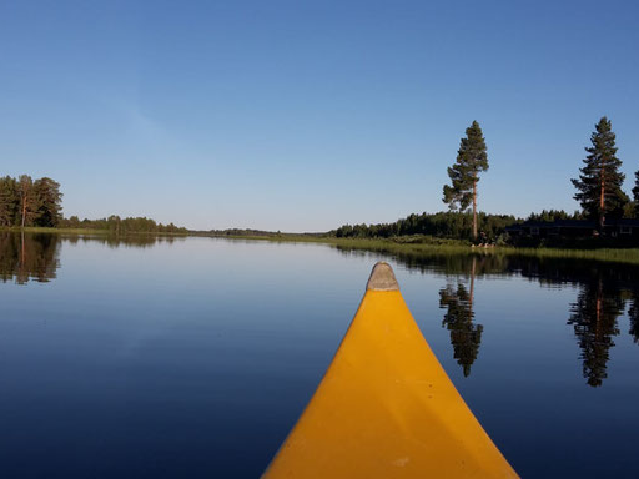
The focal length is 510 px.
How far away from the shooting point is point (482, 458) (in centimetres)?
346

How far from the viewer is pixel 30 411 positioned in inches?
248

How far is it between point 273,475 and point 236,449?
192 cm

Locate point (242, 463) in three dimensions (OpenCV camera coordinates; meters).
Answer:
(-0.72, 2.12, 4.88)

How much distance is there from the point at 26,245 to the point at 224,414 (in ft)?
158

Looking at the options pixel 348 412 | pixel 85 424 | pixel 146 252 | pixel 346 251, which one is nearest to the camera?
pixel 348 412

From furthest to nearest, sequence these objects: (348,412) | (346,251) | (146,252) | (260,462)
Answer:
(346,251) > (146,252) > (260,462) > (348,412)

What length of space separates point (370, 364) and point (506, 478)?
128cm

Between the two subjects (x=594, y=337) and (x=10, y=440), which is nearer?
(x=10, y=440)

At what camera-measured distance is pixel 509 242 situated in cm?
7345

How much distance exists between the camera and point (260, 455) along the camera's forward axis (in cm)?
504

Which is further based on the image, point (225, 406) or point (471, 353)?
point (471, 353)

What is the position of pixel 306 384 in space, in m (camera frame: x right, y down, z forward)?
(-0.18, 2.11, 7.42)

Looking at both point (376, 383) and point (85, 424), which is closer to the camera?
point (376, 383)

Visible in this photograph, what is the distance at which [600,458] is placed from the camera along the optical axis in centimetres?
497

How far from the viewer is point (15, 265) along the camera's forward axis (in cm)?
2630

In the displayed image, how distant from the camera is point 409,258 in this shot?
44.9m

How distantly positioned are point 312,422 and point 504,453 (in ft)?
8.31

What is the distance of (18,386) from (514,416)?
665 cm

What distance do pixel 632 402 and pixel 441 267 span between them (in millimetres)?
27068

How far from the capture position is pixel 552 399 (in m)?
6.76

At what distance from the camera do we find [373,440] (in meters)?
3.56

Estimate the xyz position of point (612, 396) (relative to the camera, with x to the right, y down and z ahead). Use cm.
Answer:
(417, 223, 701)
